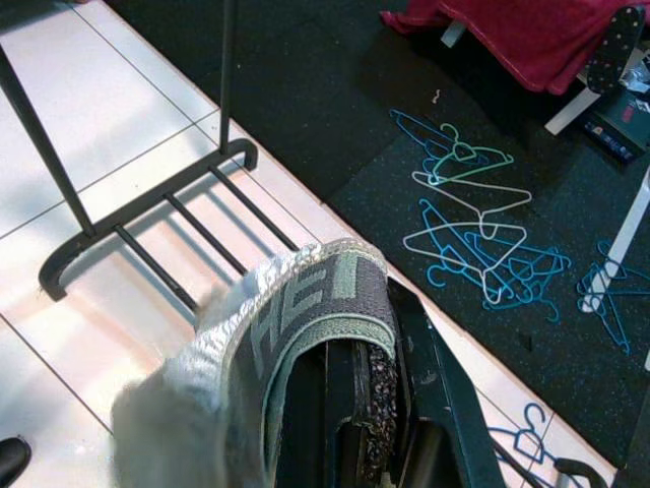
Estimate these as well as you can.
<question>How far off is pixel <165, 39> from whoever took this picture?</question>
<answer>41.0 inches</answer>
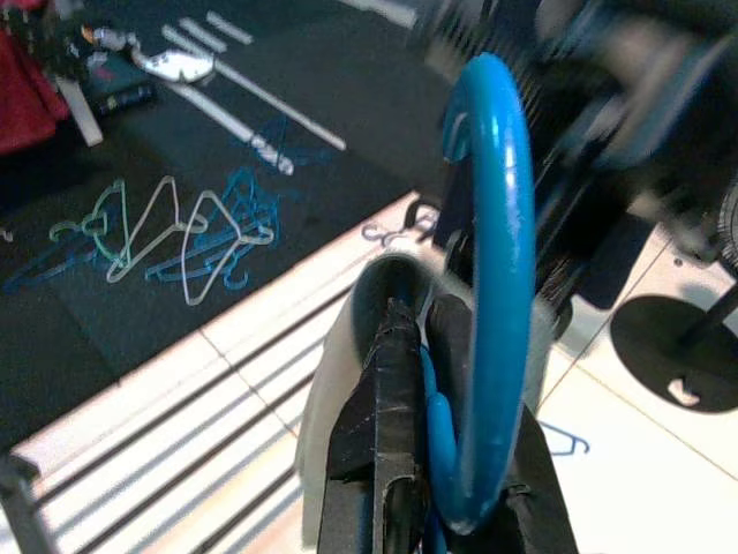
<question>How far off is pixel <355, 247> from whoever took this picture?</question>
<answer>48.2 inches</answer>
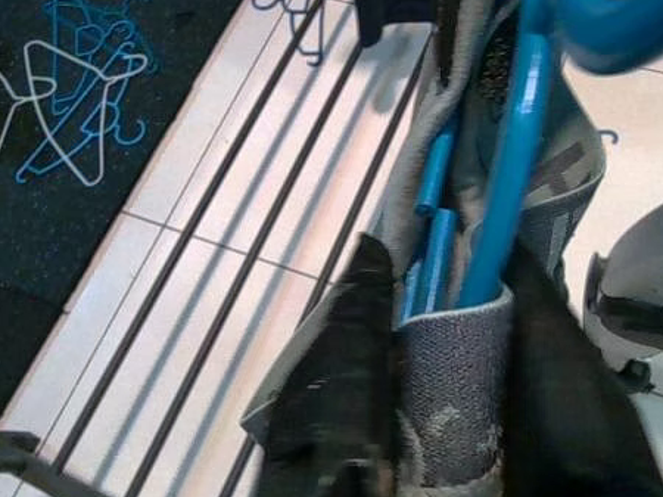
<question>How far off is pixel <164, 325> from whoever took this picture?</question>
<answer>37.6 inches</answer>
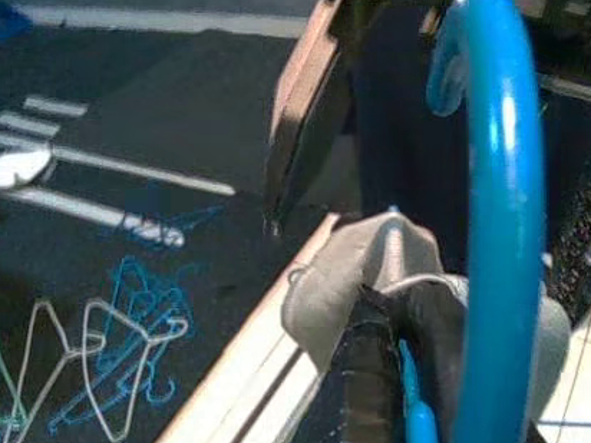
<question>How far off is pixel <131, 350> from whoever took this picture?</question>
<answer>47.0 inches</answer>
